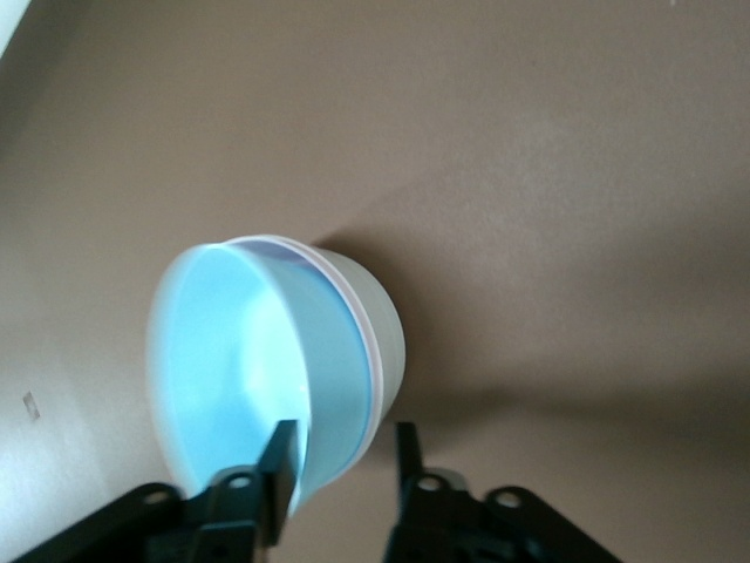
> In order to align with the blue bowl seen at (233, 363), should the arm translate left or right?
Left
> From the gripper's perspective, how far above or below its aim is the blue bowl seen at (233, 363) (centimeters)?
1 centimeter up
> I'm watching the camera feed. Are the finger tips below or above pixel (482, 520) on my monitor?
Above
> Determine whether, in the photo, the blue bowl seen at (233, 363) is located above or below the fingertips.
Above
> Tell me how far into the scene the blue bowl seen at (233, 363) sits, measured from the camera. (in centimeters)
Around 24 centimeters
